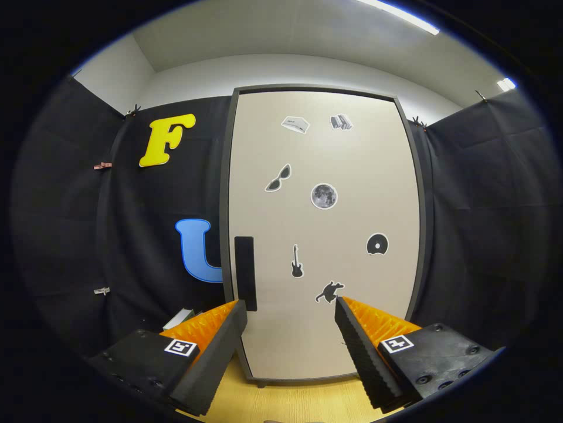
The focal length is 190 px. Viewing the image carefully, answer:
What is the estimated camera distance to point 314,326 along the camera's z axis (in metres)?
0.27

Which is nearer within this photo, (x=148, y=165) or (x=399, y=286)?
(x=399, y=286)

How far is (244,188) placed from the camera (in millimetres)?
290

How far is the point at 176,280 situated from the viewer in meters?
0.65

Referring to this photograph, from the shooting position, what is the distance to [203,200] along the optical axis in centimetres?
69.5

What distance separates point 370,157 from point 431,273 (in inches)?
33.33

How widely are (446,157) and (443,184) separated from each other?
18.6 centimetres

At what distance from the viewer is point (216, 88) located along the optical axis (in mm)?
872

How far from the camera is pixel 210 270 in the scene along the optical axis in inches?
25.77

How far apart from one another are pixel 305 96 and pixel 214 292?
0.77 m

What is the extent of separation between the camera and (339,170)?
0.953 feet

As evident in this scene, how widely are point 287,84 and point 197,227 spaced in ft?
1.98

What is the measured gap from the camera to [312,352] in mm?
259

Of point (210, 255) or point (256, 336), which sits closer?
point (256, 336)

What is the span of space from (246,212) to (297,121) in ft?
0.65

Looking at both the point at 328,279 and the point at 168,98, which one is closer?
the point at 328,279

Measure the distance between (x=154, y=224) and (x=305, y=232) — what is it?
0.68 metres

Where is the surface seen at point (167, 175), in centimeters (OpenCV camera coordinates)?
(-47.9, -17.4, 69.5)

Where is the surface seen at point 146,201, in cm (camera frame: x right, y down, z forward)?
(-57.5, -5.4, 67.7)

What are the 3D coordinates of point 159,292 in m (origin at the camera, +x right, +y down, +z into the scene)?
(-0.527, 0.388, 0.631)

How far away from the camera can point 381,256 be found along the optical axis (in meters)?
0.28
